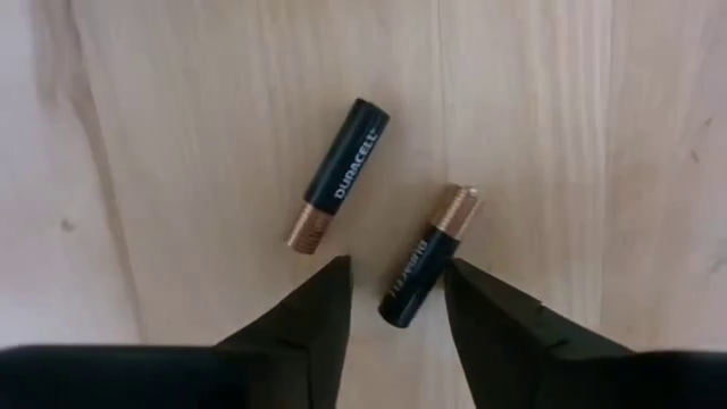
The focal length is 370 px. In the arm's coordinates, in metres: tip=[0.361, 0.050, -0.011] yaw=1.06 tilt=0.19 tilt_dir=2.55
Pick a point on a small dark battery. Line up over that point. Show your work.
Small dark battery: pixel (437, 244)
Where the gripper would land: (400, 270)
Error right in the image ≈ 0.009 m
Error up in the image ≈ 0.010 m
Image right, in the arm's axes = (cos(yaw), sin(yaw)) = (cos(1.06), sin(1.06)) = (0.489, 0.872)
Image up, in the arm's axes = (-sin(yaw), cos(yaw)) = (-0.872, 0.489)
Move = error right · image right + error up · image up = 0.009 · (0.489, 0.872) + 0.010 · (-0.872, 0.489) = (-0.004, 0.013) m
New position = tip + move = (0.361, 0.050) + (-0.004, 0.013) = (0.357, 0.063) m
Length of the move = √((-0.004)² + 0.013²) = 0.014 m
Already lined up (within 0.02 m)? 0.014 < 0.02, so yes
